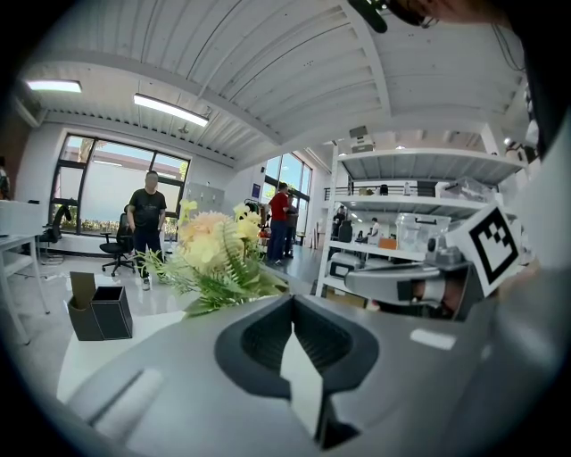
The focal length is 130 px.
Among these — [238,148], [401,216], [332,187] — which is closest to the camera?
[401,216]

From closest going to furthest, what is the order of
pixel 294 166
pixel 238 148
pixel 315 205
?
1. pixel 238 148
2. pixel 294 166
3. pixel 315 205

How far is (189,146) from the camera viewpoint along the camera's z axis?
2.52 metres

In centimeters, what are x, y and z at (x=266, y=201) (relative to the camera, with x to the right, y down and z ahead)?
(-82.8, -100.9, 482.9)

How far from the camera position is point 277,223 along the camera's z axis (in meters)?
2.90

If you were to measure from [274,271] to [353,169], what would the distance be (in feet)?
6.58

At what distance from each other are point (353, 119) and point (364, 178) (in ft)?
3.04

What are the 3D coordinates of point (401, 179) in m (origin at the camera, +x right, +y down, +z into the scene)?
(1.358, -0.594, 1.302)

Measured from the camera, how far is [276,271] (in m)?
2.31

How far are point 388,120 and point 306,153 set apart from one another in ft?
17.58

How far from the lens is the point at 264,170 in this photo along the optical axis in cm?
437.1

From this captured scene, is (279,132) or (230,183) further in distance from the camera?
(230,183)

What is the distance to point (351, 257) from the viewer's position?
3.852 feet

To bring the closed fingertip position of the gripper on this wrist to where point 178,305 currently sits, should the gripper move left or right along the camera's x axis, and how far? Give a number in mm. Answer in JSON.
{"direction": "left", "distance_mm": 1348}

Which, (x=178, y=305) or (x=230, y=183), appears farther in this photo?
(x=230, y=183)

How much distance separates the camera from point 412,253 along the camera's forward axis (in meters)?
0.77

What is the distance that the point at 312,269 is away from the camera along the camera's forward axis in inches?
106.68

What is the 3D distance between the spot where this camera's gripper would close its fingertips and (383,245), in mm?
1087

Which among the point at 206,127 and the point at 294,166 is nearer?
the point at 206,127

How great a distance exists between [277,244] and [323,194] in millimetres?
5310

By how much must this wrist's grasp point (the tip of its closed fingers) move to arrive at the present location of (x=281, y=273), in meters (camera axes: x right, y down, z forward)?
(-0.136, 0.718, 2.133)

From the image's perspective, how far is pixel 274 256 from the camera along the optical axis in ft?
9.46

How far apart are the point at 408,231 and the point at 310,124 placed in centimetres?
217.2

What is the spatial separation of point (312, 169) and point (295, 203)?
7.266ft

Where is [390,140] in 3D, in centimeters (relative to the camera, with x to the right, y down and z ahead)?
(332.6, -290.1, 332.6)

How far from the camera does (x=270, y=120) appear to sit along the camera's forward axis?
1912mm

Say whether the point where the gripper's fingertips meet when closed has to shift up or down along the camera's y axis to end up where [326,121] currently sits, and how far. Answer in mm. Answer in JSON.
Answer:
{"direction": "up", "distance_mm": 1804}
